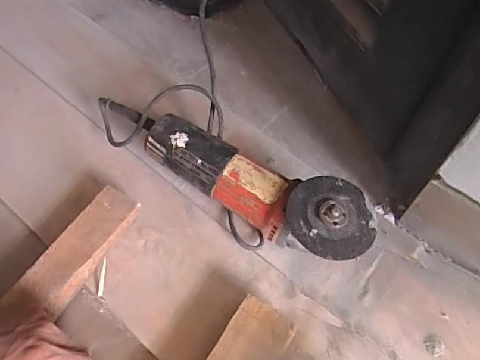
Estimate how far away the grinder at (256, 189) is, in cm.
46.5
